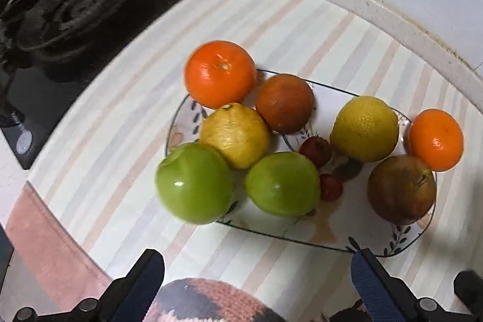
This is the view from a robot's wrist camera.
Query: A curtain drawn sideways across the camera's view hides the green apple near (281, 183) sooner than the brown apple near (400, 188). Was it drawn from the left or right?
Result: Left.
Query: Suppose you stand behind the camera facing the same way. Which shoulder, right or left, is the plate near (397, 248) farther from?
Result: Left.
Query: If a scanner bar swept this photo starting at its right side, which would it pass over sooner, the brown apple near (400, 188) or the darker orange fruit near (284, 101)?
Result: The brown apple.
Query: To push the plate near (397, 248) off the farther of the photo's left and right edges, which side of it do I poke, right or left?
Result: Right.
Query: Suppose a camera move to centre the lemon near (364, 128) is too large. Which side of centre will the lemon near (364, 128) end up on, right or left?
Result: Left.
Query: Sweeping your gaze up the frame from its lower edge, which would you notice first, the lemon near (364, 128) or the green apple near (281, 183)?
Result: The green apple.
